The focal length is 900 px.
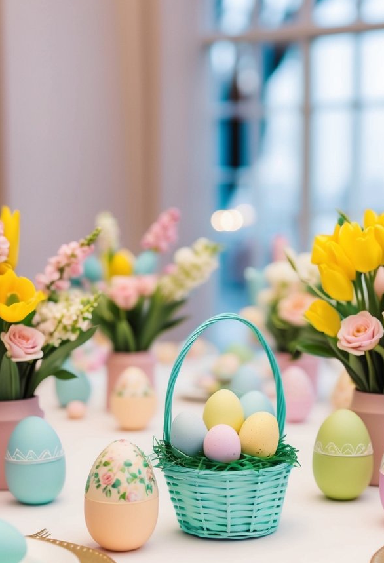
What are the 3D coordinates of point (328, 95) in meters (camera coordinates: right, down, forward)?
(0.70, -0.95, 4.57)

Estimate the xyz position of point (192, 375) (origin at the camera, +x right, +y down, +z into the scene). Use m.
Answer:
(0.00, 0.24, 2.27)

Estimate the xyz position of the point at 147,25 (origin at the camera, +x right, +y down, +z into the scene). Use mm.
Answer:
(-222, -1287, 4540)

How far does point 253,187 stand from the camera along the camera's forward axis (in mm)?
4820

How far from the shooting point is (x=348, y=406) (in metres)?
1.70

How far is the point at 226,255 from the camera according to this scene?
16.0 feet

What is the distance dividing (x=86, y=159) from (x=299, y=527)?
3357mm

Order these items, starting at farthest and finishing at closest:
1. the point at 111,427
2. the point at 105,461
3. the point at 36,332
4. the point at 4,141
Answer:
the point at 4,141 > the point at 111,427 > the point at 36,332 > the point at 105,461

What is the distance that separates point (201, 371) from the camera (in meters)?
2.25

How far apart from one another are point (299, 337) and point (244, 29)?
10.2 feet

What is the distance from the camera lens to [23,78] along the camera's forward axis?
3.90 meters

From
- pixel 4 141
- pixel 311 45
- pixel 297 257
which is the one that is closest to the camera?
pixel 297 257

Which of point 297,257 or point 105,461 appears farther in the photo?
point 297,257

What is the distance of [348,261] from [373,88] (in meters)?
3.37

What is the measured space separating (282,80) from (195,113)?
48cm

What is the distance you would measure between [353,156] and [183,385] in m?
2.68

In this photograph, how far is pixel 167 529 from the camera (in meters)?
1.13

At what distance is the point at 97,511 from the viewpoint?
3.36ft

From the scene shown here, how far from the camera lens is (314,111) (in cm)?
461

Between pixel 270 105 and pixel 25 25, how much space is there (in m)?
1.43

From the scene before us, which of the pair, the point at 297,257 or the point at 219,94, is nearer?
the point at 297,257

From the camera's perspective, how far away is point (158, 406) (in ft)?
6.42
